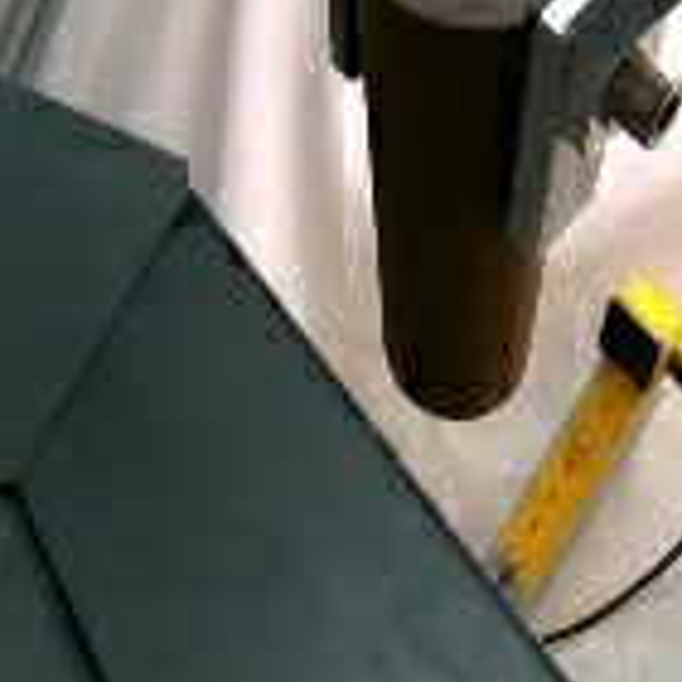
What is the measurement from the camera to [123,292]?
599 millimetres

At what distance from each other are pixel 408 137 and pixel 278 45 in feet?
2.081

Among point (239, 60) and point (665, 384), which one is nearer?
point (665, 384)

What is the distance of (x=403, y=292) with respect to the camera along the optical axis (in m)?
0.161

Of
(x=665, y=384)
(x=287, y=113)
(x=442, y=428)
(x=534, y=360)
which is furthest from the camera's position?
(x=287, y=113)

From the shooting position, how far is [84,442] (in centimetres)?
54.0

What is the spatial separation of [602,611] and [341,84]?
0.403 metres

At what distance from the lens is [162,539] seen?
502mm

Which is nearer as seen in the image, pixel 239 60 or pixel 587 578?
pixel 587 578

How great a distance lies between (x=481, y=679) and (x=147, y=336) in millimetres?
304

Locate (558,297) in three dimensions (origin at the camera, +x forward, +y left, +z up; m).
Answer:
(0.560, -0.164, 0.025)

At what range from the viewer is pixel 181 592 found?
48.3 centimetres

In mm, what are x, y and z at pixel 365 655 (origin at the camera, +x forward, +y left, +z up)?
(462, -15, -140)

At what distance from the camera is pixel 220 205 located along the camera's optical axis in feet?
2.382

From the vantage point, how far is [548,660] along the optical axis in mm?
461

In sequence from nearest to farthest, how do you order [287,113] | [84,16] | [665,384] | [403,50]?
[403,50] → [665,384] → [287,113] → [84,16]

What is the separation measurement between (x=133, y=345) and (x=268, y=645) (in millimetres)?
207

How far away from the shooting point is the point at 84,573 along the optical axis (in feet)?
1.619

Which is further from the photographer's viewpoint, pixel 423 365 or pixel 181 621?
pixel 181 621

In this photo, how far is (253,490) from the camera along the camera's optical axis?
1.693 ft

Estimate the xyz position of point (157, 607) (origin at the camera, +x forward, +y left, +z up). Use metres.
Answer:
(0.481, 0.111, -0.121)

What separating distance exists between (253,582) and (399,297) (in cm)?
34.9

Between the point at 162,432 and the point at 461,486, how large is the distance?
0.230 metres
